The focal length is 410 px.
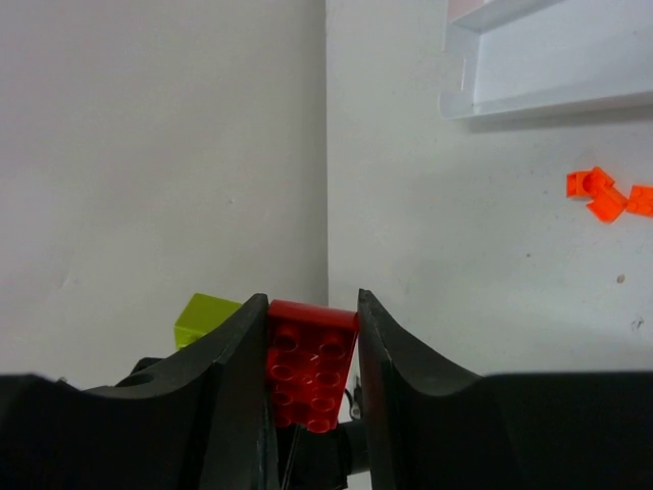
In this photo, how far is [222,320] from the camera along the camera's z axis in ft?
0.506

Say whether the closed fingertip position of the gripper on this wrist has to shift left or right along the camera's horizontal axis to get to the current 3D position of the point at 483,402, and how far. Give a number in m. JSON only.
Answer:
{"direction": "right", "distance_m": 0.019}

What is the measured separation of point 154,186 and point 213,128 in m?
0.147

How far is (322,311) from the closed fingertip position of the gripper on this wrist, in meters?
0.012

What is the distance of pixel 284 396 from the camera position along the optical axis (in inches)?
5.88

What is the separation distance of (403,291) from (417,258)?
5.3 centimetres

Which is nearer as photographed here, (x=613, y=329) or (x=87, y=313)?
(x=613, y=329)

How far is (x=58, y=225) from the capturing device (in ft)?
2.124

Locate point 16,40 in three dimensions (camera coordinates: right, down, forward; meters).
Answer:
(-0.476, -0.317, 0.610)

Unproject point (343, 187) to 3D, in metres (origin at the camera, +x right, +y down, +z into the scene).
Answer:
(0.024, -0.099, 0.657)

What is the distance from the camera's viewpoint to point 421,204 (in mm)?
441

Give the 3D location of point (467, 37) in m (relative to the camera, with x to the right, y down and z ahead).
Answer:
(0.118, -0.178, 0.337)

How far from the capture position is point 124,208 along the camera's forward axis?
68.2cm

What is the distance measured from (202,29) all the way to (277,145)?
236 millimetres

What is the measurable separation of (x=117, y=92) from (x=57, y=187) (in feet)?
0.604

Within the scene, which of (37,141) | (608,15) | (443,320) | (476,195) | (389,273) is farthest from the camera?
(37,141)

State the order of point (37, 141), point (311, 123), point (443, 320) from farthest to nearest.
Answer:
1. point (311, 123)
2. point (37, 141)
3. point (443, 320)

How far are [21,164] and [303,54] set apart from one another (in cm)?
51.7

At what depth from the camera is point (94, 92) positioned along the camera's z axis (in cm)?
65.2

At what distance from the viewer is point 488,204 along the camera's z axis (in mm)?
343

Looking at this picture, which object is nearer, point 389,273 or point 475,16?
point 475,16

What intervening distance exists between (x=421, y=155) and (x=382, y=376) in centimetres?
39.4

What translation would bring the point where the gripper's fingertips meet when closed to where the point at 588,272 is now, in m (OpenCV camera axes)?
(0.173, -0.004, 0.109)

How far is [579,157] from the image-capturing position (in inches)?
10.29

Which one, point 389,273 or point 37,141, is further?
point 37,141

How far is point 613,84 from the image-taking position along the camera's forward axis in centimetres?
23.5

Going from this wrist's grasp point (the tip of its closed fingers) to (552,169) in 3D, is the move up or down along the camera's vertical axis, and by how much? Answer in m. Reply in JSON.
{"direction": "up", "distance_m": 0.074}
